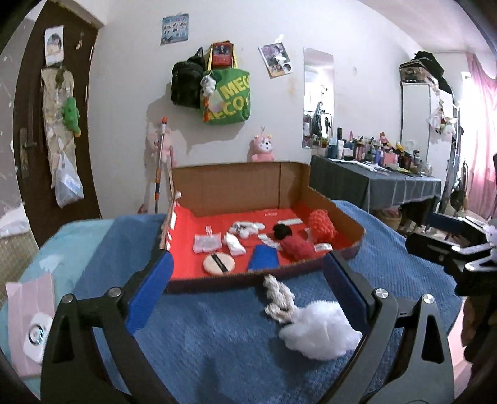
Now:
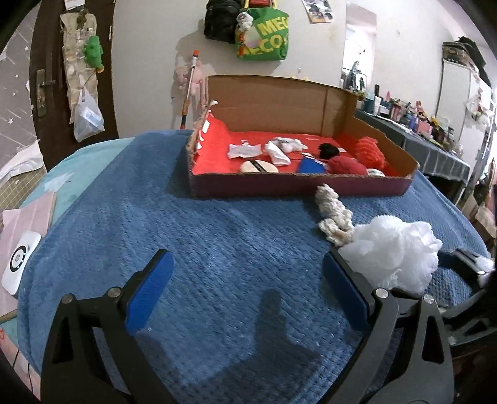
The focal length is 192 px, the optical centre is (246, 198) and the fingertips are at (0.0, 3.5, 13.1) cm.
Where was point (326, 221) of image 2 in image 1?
[270, 306]
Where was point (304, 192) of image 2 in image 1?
[255, 281]
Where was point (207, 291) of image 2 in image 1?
[186, 362]
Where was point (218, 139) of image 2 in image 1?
[185, 231]
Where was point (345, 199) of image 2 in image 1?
[294, 278]
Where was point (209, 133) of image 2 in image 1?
[176, 227]
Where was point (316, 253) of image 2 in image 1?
[263, 330]
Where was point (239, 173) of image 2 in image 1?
[201, 276]
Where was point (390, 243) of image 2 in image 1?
[318, 328]
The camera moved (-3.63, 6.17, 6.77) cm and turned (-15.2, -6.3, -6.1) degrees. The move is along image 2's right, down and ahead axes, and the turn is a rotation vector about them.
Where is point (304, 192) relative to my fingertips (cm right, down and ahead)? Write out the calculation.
In image 1: (255, 281)
Lens distortion: too large to triangulate
Estimated depth ~ 23.2 cm
Right of the camera ~ 7.3 cm
Down from the camera ~ -0.7 cm
Offset = (right, down, depth) - fingertips = (7.3, -0.7, 23.2) - (0.0, 3.5, 13.1) = (7.3, -4.2, 10.1) cm
If I closed now, would that point be between the fingertips? no
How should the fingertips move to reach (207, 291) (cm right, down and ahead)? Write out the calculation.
In image 1: (186, 362)
Lens distortion: too large to triangulate
Estimated depth ~ 13.4 cm
Right of the camera ~ -3.0 cm
Down from the camera ~ 7.1 cm
Offset = (right, down, depth) - fingertips = (-3.0, 7.1, 13.4) - (0.0, 3.5, 13.1) = (-3.0, 3.6, 0.3) cm
If I closed now, would that point be between the fingertips? no
